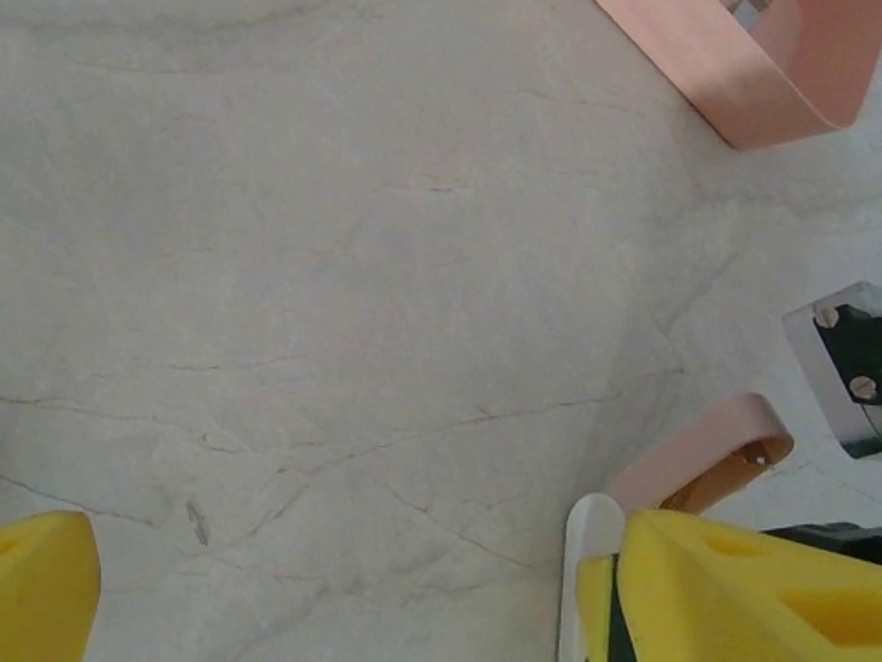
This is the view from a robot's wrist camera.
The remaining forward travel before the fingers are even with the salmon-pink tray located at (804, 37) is 31.7 centimeters.
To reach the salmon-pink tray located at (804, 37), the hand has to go right.
